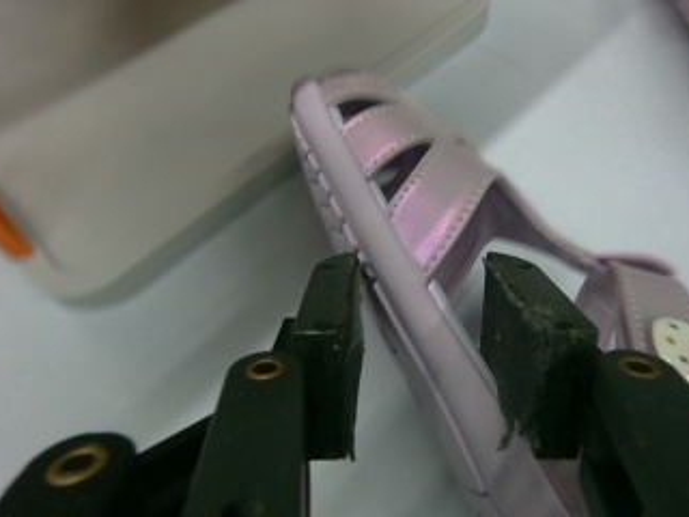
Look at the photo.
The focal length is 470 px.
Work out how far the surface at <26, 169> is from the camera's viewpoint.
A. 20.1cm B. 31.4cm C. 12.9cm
A. 20.1cm

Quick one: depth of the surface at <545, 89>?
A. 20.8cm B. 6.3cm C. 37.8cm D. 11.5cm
A. 20.8cm

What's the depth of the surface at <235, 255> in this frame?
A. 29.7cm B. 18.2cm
B. 18.2cm

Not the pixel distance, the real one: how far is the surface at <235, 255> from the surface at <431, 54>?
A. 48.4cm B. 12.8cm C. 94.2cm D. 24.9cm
B. 12.8cm

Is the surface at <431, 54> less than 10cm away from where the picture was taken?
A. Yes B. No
B. No

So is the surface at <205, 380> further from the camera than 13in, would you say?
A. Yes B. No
B. No

